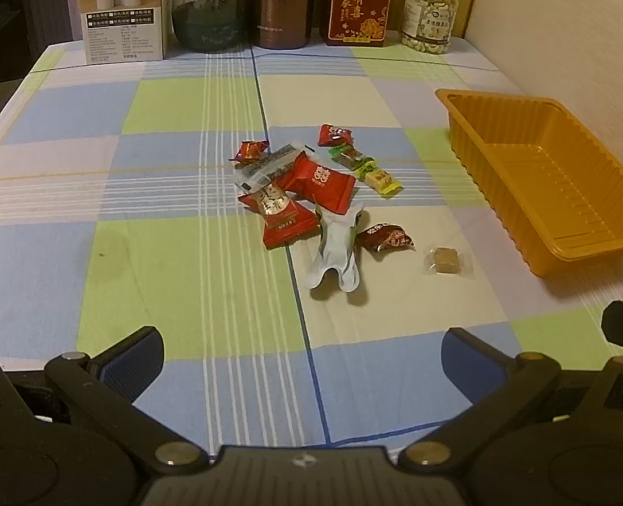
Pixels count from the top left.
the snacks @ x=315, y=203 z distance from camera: 406mm.
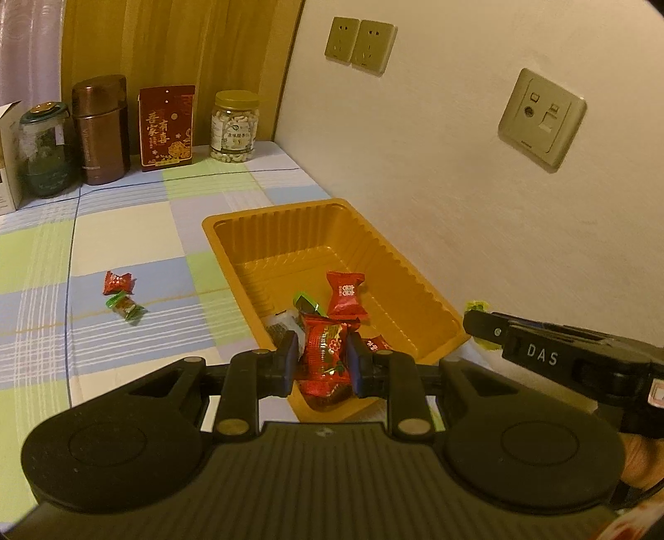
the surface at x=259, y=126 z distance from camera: 682mm.
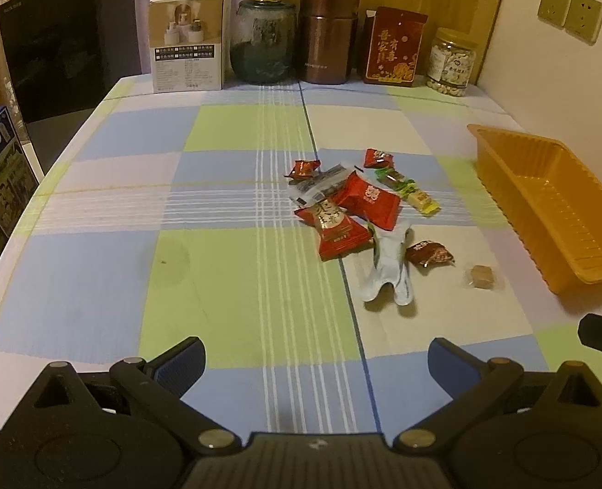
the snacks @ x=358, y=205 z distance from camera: 347mm.
